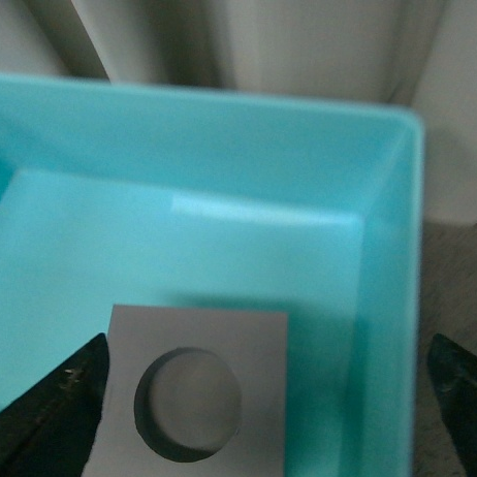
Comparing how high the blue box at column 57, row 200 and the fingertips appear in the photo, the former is higher.
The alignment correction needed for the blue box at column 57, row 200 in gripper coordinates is 0.150 m to the left and 0.064 m down.
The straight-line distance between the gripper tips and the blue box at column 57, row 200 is 0.291 m.
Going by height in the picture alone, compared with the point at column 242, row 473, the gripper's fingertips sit higher.
